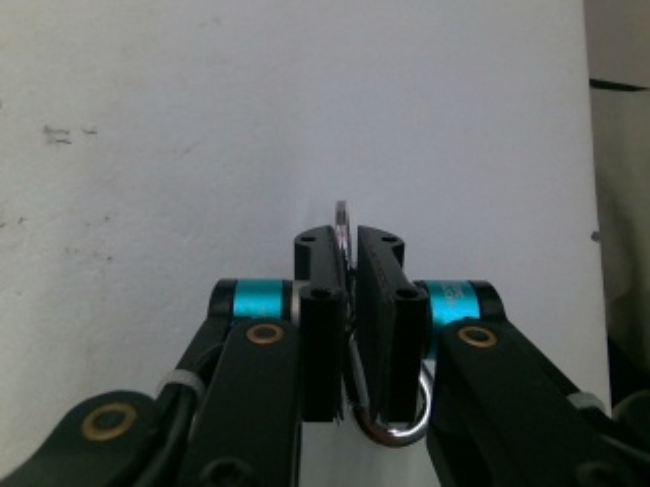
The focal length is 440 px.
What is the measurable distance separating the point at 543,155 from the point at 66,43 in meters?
0.152

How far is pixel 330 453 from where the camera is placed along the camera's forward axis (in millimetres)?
115

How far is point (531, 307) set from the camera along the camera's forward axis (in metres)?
0.129

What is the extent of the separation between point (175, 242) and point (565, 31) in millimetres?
144

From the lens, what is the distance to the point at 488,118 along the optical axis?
0.459ft

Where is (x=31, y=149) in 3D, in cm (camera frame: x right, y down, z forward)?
(-8.6, -2.8, 12.5)

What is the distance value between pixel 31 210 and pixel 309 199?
0.262 feet

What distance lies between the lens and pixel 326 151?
133 millimetres

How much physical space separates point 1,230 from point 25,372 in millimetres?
40

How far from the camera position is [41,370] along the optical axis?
11.3 cm

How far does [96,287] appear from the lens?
11.8cm

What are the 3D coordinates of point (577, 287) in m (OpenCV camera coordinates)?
(0.073, 0.013, 0.131)

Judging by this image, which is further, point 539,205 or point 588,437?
point 539,205

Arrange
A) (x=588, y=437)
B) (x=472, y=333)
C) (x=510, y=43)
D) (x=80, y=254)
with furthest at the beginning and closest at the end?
(x=510, y=43), (x=80, y=254), (x=472, y=333), (x=588, y=437)

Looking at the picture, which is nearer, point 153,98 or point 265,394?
point 265,394

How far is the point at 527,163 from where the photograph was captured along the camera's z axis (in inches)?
5.43

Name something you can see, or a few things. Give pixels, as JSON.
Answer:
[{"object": "thin metal ring", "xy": [340, 216]}]

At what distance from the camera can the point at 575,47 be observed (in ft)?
0.490
